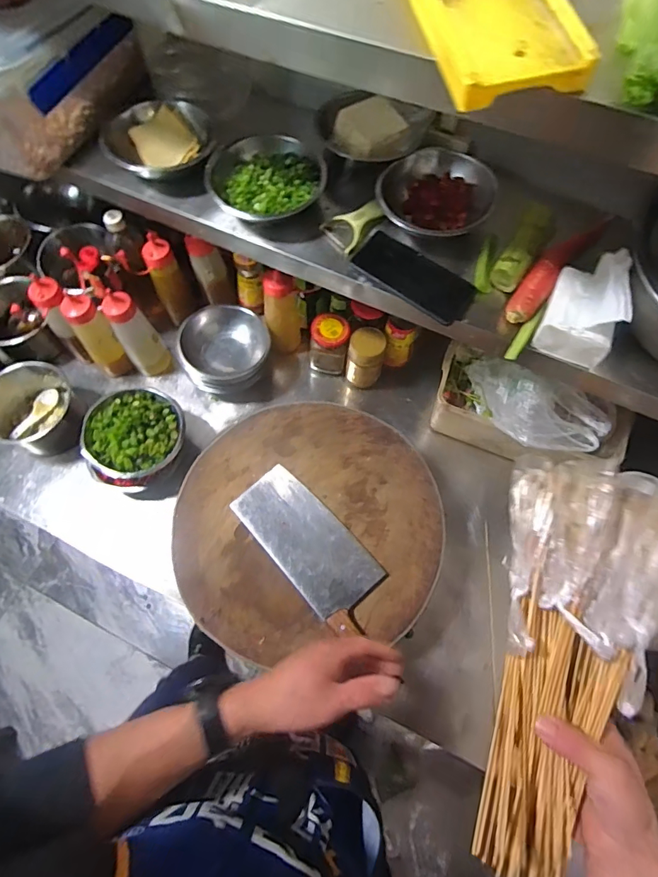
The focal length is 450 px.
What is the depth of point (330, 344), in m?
0.83
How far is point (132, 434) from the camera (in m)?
0.72
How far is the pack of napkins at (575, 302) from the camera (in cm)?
55.3
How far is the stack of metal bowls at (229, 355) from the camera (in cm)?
85.3
